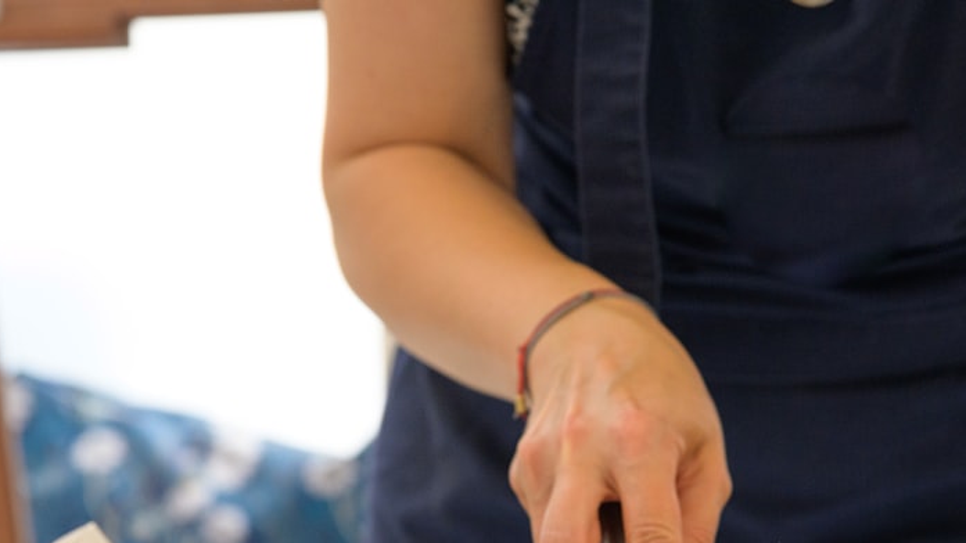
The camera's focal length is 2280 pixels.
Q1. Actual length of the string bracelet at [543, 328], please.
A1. ~2.9 inches.

